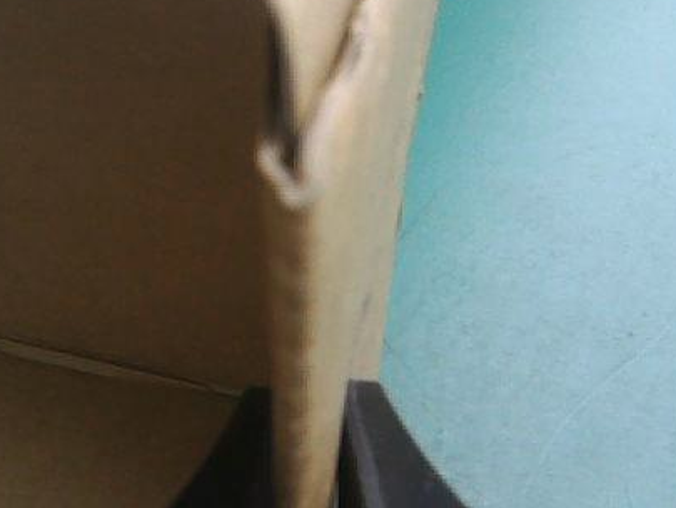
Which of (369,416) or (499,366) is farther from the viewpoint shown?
(499,366)

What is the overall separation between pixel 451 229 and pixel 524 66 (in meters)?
0.092

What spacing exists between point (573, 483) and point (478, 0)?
0.212 m

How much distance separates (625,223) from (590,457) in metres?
0.090

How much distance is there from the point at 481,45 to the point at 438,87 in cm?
3.3

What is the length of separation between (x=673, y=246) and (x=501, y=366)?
0.081 meters

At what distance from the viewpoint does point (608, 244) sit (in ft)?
0.949

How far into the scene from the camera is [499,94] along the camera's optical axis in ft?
1.077

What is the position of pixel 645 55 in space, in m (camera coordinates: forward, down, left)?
(0.346, -0.082, -0.126)

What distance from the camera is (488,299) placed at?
0.273m

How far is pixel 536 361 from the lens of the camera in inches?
10.30

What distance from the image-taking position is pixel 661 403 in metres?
0.257

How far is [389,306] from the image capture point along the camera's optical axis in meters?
0.269

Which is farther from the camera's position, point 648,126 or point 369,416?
point 648,126

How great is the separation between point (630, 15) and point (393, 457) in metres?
0.315

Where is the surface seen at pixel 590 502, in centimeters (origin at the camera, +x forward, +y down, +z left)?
(23.8, 6.9, -7.0)

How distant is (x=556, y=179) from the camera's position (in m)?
0.305

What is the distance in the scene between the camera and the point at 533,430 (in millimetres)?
249

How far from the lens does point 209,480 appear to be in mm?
92

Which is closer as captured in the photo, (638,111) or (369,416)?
(369,416)

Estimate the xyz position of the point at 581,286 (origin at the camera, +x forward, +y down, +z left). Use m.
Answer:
(0.279, 0.011, -0.080)
